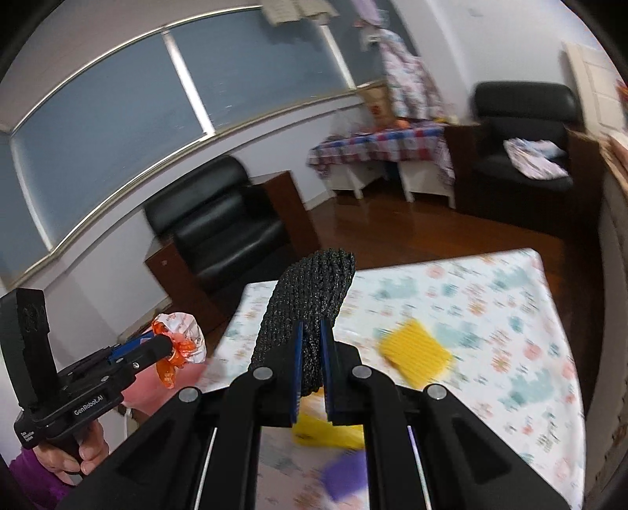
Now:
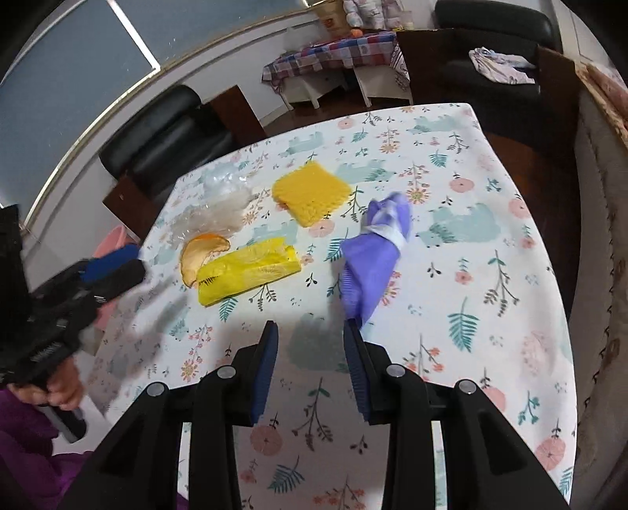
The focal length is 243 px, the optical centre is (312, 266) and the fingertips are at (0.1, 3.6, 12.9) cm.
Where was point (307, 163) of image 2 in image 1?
[404, 317]
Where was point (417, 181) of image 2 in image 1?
[501, 348]
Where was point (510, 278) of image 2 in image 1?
[556, 425]
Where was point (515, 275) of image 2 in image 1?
[558, 423]
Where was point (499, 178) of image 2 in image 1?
[557, 342]
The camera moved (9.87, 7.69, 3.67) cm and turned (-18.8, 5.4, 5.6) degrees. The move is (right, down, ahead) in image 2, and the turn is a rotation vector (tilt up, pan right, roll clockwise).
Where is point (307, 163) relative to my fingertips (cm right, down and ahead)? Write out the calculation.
Match in image 1: (404, 317)
Lens distortion: too large to triangulate
Depth by eye ~ 25.0 cm
Right of the camera ~ -0.6 cm
Down from the camera ~ -11.4 cm
Offset = (right, down, depth) - fingertips = (-0.6, -11.4, 25.0) - (0.1, 3.6, 12.9) = (-0.7, -15.0, 12.1) cm
Is that point where the fingertips would close? no
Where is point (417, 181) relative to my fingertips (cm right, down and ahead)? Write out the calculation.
Match in image 1: (501, 348)
Lens distortion: too large to triangulate
Depth by eye ~ 19.3 cm
Right of the camera ~ 9.4 cm
Down from the camera ~ -7.7 cm
Offset = (right, down, depth) - fingertips = (9.4, -7.7, 19.3) - (0.1, 3.6, 12.9) = (9.3, -11.3, 6.4) cm
Is that point where the fingertips would close? no
